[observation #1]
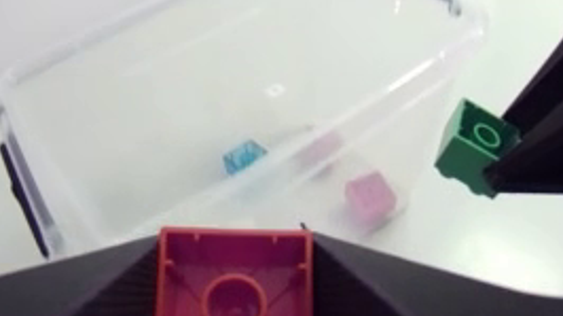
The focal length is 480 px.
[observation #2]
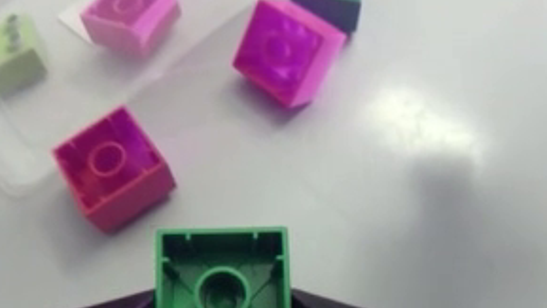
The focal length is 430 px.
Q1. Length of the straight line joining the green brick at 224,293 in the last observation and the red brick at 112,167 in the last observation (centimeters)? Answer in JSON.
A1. {"value_cm": 6.9}

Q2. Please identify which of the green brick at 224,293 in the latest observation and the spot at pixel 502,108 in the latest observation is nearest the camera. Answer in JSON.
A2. {"value": "green brick at 224,293 in the latest observation"}

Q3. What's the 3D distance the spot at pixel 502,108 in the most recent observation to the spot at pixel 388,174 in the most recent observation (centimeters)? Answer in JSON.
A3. {"value_cm": 7.0}

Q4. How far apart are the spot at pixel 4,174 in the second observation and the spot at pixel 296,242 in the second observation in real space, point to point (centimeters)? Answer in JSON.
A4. {"value_cm": 12.5}

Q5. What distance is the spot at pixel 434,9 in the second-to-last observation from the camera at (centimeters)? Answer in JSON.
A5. {"value_cm": 30.1}

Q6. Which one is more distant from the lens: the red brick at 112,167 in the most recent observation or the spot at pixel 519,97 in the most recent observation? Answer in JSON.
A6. {"value": "spot at pixel 519,97 in the most recent observation"}

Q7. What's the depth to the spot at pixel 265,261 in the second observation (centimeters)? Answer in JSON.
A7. {"value_cm": 10.7}

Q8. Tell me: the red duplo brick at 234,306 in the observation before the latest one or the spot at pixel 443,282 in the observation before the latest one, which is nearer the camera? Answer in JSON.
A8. {"value": "spot at pixel 443,282 in the observation before the latest one"}

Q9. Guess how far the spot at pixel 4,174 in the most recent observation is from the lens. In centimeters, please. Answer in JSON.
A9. {"value_cm": 15.7}

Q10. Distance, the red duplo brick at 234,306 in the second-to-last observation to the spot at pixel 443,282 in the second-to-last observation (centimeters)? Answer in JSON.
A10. {"value_cm": 5.0}

